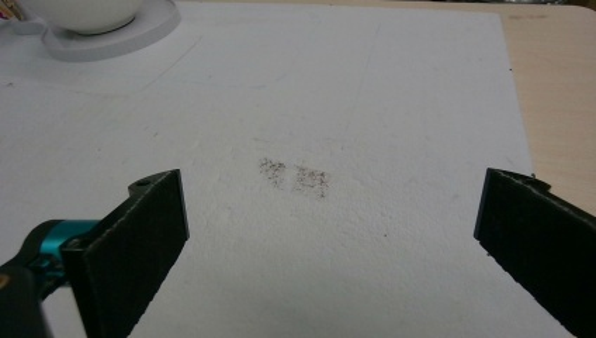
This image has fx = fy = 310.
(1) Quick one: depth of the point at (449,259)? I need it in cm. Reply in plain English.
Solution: The distance from the camera to the point at (449,259) is 15.8 centimetres.
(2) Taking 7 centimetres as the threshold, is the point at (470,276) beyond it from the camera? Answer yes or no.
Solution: yes
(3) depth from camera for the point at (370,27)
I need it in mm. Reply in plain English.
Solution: The distance between the lens and the point at (370,27) is 349 millimetres.
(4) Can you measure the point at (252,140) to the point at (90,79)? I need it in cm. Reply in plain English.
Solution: Measured in 3D, the distance from the point at (252,140) to the point at (90,79) is 21.6 centimetres.
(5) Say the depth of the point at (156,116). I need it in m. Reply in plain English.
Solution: Relative to the camera, the point at (156,116) sits at a depth of 0.265 metres.
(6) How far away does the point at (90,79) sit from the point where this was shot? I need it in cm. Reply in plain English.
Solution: The depth of the point at (90,79) is 32.1 centimetres.
